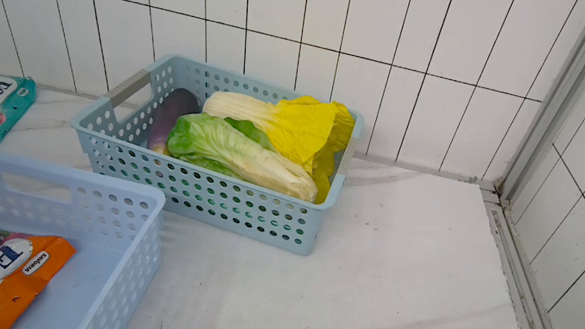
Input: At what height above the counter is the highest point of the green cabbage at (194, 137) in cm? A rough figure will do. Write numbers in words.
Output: nine centimetres
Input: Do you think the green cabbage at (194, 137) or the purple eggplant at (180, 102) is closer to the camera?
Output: the green cabbage
